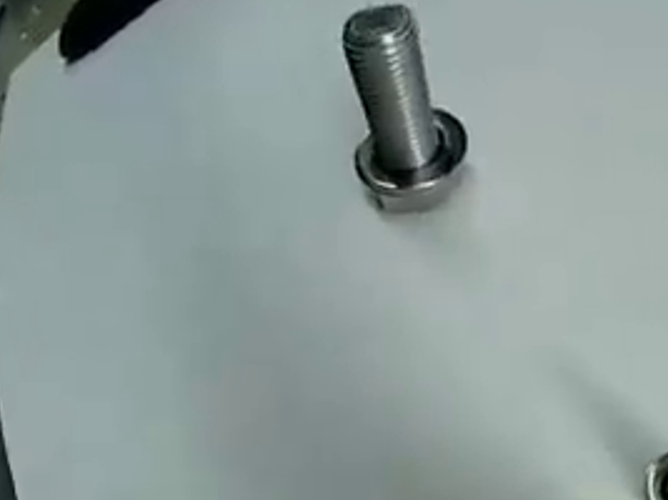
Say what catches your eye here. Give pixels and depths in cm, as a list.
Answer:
- big stud (399, 108): 14.4 cm

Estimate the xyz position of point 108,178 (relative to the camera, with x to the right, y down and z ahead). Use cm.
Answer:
(-11.6, -3.9, 24.8)

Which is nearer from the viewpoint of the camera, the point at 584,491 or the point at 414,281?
the point at 584,491

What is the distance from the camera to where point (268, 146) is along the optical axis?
214mm

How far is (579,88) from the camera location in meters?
0.182

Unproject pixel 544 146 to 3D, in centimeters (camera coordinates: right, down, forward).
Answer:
(7.0, -3.8, 17.2)

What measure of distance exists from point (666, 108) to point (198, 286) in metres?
0.184

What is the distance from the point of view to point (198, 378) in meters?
0.170

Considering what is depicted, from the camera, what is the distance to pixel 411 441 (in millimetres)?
135

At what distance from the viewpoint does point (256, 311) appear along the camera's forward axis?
0.572ft

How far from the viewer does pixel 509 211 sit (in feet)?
0.532

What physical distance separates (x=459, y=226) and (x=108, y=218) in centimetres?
16.1

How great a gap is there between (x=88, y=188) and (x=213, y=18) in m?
0.124

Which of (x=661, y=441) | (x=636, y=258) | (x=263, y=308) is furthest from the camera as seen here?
(x=263, y=308)

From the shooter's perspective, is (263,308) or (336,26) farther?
(336,26)

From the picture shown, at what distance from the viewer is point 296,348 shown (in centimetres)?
16.2

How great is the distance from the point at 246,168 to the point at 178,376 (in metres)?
0.084

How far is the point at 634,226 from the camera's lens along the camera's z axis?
0.145 m
